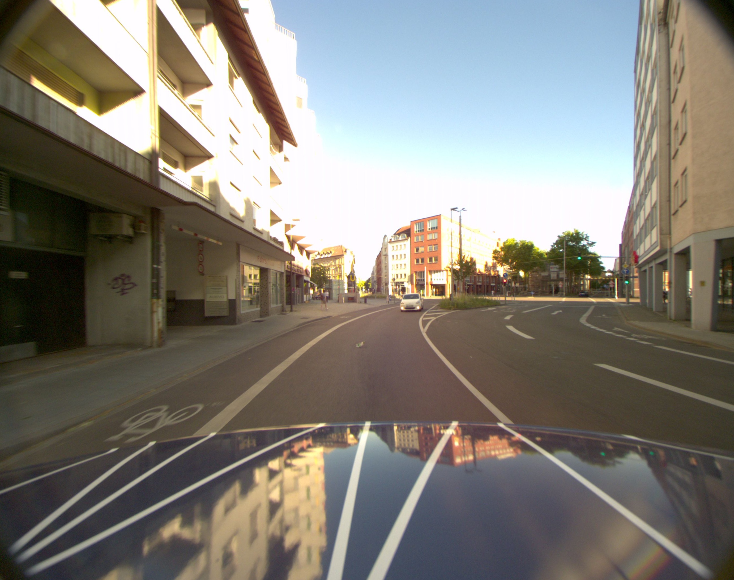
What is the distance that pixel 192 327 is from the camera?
11.5 metres

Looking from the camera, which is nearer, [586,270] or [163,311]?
[163,311]

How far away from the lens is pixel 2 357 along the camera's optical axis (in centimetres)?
504

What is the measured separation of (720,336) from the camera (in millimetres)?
9173

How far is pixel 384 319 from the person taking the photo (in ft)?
53.5

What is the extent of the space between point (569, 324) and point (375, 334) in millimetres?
10491

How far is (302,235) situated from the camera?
24882 mm

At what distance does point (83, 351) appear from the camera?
6.50 meters

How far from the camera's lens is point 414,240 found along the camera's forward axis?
7532cm

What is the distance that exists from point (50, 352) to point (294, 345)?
546 cm

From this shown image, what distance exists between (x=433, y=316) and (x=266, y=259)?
1108cm

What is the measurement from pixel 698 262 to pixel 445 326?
9.64 metres

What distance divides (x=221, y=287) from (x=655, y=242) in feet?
74.3

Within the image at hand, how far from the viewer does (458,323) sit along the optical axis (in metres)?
13.4

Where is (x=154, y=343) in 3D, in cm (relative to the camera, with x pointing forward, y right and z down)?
(688, -571, 135)

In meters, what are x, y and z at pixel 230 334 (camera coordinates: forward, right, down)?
(10.06, -5.37, 1.63)

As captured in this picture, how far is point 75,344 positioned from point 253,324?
6.81 metres

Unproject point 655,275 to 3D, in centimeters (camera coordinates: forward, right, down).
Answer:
(1826, 2032, -122)

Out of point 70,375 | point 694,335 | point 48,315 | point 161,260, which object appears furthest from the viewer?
point 694,335

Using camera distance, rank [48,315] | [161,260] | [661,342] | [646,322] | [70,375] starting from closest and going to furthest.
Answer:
[70,375] → [48,315] → [161,260] → [661,342] → [646,322]

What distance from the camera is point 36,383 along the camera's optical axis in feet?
14.8

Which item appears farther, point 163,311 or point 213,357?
point 163,311

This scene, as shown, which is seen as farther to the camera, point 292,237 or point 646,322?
point 292,237
